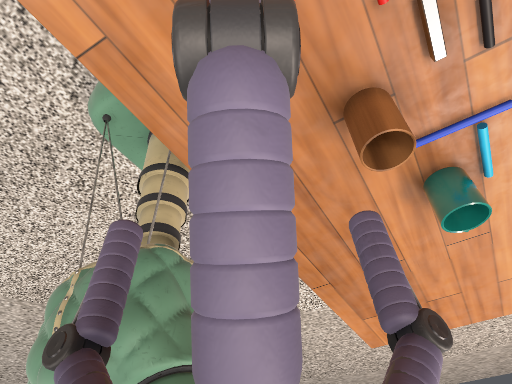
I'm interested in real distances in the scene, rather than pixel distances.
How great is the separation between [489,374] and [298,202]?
5.302 m

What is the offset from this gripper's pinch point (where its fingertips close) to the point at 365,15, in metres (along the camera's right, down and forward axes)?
(0.130, -0.195, 0.281)

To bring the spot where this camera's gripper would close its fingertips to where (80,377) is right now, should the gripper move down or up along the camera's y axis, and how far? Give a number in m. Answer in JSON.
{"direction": "down", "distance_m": 0.060}

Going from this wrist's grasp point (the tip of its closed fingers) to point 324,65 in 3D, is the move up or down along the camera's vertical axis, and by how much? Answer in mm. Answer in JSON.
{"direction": "up", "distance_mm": 153}

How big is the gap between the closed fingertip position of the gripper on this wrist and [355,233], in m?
0.052

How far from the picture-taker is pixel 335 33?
0.427 m

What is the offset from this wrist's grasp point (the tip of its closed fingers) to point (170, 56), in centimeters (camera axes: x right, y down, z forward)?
(-9.9, -15.6, 30.2)

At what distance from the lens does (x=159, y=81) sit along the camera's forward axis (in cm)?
45.8

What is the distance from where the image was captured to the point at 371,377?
428.3 cm

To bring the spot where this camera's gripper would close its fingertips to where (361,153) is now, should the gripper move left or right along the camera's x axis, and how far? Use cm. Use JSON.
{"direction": "right", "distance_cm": 13.3}

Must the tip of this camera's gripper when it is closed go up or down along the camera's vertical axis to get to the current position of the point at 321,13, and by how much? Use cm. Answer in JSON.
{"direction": "up", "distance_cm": 19.5}

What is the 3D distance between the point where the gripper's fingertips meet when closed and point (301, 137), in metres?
0.418

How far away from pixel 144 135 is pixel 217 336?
131.6 centimetres

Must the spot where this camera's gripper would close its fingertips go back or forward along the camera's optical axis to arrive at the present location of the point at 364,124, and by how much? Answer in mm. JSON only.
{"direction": "forward", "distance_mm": 311}

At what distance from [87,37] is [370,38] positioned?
333 millimetres

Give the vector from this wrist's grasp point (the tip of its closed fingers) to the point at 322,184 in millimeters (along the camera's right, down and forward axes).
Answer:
(118, -5, 482)

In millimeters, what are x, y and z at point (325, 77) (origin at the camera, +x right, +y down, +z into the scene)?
(91, -149, 468)

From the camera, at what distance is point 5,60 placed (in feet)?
4.107

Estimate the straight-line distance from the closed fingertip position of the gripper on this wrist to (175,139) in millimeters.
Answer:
415

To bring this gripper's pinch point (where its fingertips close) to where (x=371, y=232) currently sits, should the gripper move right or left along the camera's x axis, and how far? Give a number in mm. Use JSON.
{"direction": "right", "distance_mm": 49}
